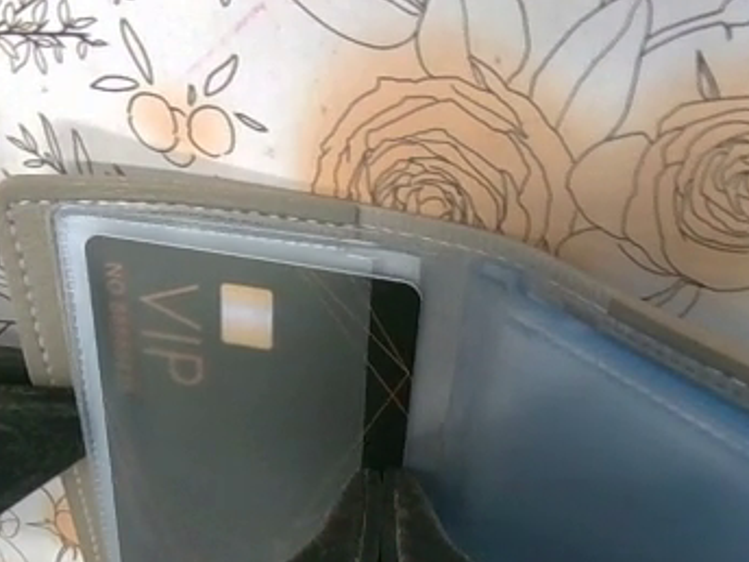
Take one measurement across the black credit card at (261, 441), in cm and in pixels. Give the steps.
Physical size ≈ 5.4 cm
Edges: (105, 424), (402, 457)
Size in the image = sqrt((402 - 105)^2 + (457 - 424)^2) = 299 px
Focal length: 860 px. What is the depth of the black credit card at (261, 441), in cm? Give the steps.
Distance from the camera = focal length * physical size / size in the image = 860 * 5.4 / 299 = 15.5 cm
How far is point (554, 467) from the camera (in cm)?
12.0
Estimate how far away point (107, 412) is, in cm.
15.1
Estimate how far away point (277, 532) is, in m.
0.159
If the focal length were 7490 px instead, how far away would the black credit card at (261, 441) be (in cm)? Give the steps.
Distance from the camera = focal length * physical size / size in the image = 7490 * 5.4 / 299 = 135.3 cm
